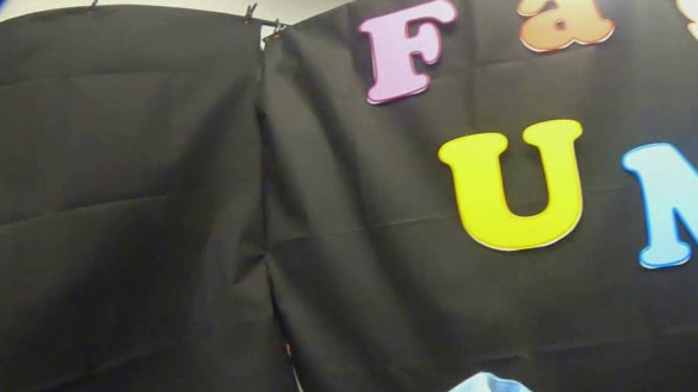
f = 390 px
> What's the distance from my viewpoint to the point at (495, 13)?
It's about 87.7 cm away.
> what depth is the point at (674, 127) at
I'd estimate 60.9 cm.
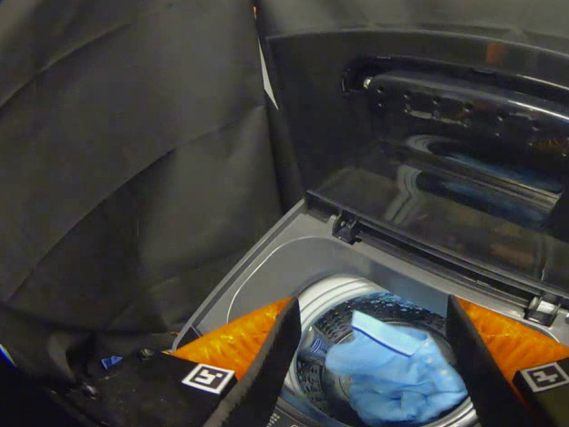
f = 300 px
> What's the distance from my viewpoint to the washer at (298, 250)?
It's about 34.9 cm away.
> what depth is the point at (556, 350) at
I'd estimate 6.3 cm.
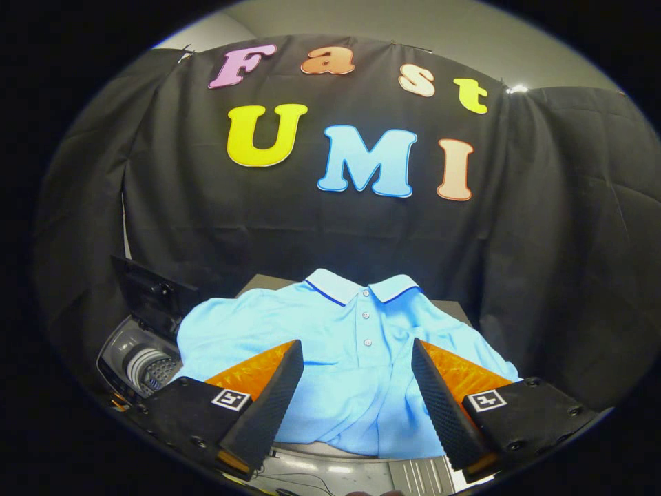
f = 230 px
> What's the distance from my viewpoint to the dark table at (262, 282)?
It's about 37.6 cm away.
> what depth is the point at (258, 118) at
I'd estimate 73.0 cm.
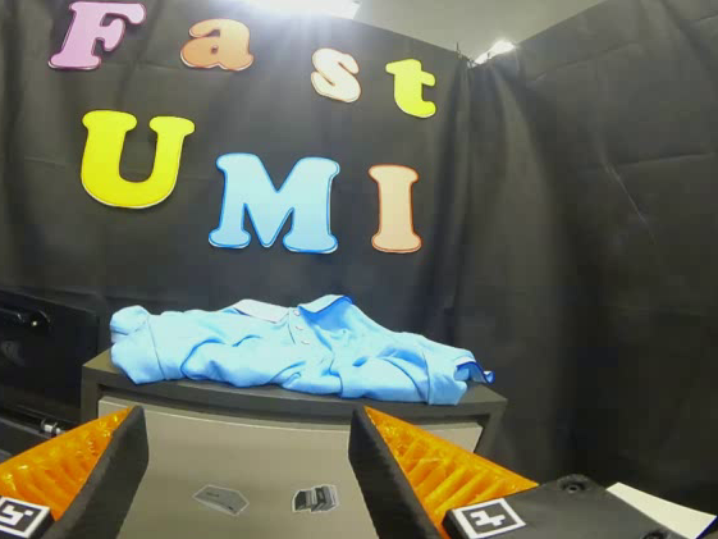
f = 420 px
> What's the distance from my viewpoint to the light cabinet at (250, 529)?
It's about 34.7 cm away.
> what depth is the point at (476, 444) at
I'd estimate 38.5 cm.
